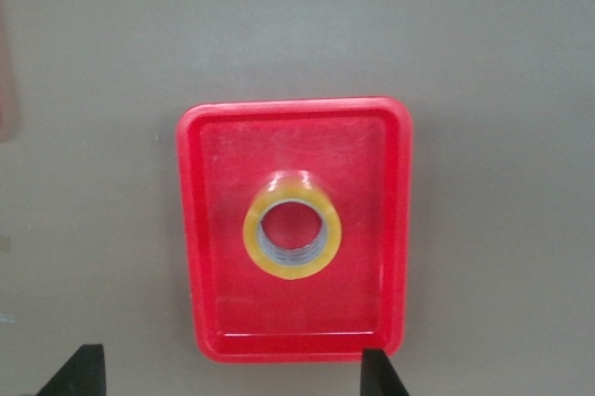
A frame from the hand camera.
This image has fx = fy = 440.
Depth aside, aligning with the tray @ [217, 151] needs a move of 4.4 centimeters to the left and 7.4 centimeters up.
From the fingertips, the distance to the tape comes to 38.7 centimeters.
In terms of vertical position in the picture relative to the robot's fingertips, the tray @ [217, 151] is further up.
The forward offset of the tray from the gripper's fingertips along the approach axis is 37.5 centimeters.
